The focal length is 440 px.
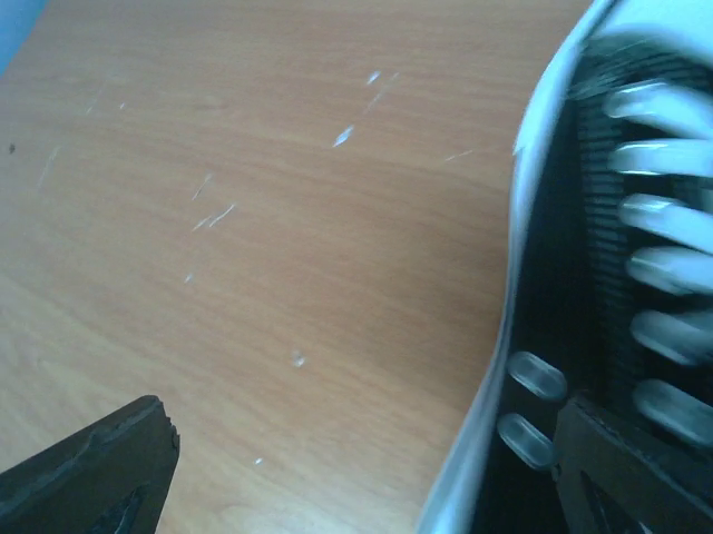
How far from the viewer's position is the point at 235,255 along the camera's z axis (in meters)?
0.25

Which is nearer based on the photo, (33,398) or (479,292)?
(479,292)

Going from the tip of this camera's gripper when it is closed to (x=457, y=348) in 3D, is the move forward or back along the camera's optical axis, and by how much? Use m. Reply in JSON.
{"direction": "forward", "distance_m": 0.088}

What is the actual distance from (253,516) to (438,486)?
3.43 inches

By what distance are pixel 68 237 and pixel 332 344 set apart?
231 mm

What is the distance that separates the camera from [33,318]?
299 mm

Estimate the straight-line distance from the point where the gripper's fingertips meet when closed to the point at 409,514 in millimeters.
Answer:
101

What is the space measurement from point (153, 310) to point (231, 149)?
0.359ft

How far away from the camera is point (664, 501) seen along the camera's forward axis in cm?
6.0

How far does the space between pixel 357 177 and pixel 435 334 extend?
9.3 cm

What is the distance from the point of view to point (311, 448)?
0.639 ft

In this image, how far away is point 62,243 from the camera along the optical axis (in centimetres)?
31.2

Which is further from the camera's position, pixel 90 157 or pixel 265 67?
pixel 90 157

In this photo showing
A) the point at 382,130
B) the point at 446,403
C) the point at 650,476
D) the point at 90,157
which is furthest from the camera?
the point at 90,157

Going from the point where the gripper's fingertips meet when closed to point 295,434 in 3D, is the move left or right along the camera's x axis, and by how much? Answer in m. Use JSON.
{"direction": "left", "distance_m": 0.029}

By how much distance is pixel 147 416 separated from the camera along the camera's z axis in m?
0.08

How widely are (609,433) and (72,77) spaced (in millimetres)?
467

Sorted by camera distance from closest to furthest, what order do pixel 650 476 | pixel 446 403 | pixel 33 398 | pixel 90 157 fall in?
pixel 650 476 → pixel 446 403 → pixel 33 398 → pixel 90 157

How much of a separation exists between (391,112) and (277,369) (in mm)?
146

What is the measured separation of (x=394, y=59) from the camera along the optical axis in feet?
0.80

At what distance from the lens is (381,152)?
228 millimetres

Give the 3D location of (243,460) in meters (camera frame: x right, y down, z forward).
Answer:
(-0.054, 0.092, 0.206)

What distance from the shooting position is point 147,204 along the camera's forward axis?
289mm

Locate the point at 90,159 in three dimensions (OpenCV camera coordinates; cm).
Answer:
(-20.3, -8.2, 33.0)

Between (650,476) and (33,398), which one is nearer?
(650,476)

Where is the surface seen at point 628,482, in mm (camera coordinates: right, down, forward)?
(42, 34, 67)

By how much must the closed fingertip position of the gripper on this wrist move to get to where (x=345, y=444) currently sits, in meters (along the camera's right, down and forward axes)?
(-0.006, 0.044, 0.094)
